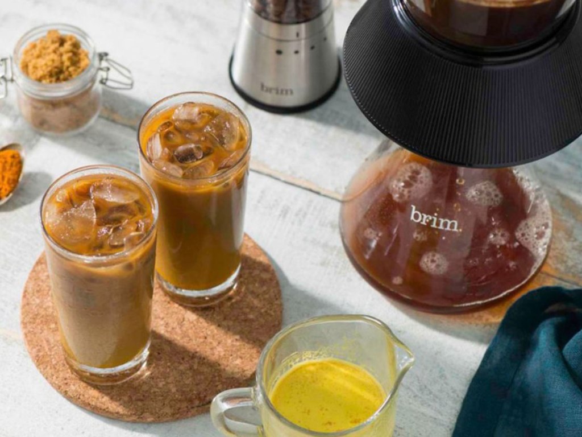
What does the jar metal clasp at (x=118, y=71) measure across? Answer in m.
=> around 0.023 metres
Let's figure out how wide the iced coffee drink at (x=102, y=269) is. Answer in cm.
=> around 6.5 centimetres
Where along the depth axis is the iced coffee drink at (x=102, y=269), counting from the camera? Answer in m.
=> around 0.950 metres
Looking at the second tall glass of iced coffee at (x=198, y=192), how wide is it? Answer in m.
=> around 0.058 metres
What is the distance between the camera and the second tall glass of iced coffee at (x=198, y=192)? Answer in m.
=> around 0.988 metres
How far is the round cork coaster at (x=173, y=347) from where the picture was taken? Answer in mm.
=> around 1066 millimetres
